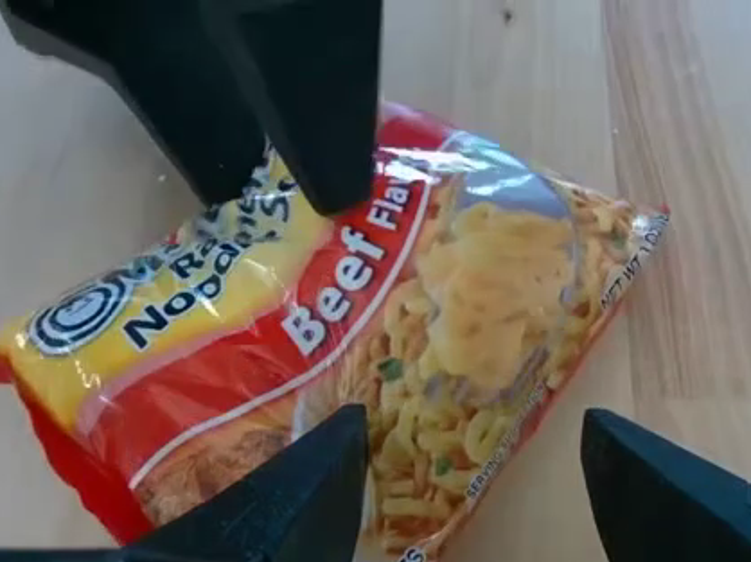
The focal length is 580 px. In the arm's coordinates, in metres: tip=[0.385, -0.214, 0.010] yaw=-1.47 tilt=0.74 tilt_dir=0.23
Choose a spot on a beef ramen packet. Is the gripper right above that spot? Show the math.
Beef ramen packet: at (419, 306)
Going straight down, the gripper lands at: (472, 430)
Offset right in the picture ≈ -0.009 m
Offset up in the picture ≈ 0.022 m
Picture right, in the arm's axes = (cos(yaw), sin(yaw)) = (cos(-1.47), sin(-1.47)) = (0.101, -0.995)
Picture up, in the arm's axes = (-sin(yaw), cos(yaw)) = (0.995, 0.101)
Move = offset right * picture right + offset up * picture up = -0.009 * (0.101, -0.995) + 0.022 * (0.995, 0.101) = (0.021, 0.011) m
Target = tip + move = (0.385, -0.214) + (0.021, 0.011) = (0.406, -0.203) m
Length of the move = sqrt(0.021^2 + 0.011^2) = 0.024 m
Lined up (within 0.02 m)? 0.024 >= 0.02, so no
